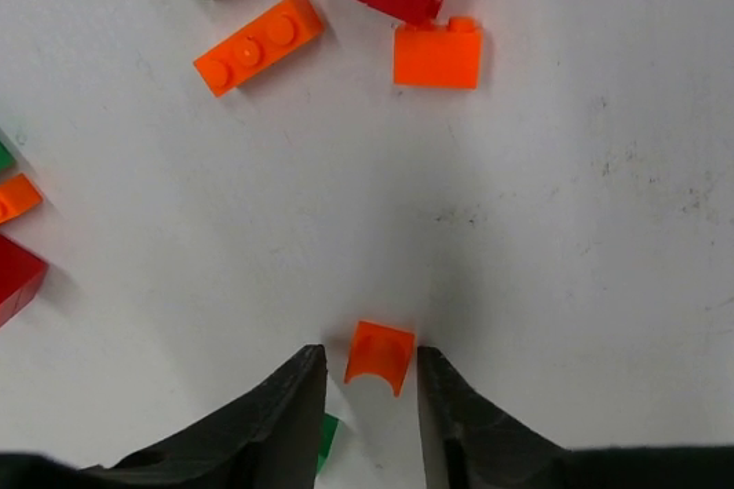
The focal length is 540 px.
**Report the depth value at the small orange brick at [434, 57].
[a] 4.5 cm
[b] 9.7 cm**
b

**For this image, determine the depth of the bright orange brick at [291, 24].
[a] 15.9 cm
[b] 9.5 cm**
b

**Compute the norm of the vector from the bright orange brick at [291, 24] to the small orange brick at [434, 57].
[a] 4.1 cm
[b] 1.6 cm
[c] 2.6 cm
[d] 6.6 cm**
c

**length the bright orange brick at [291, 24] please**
2.4 cm

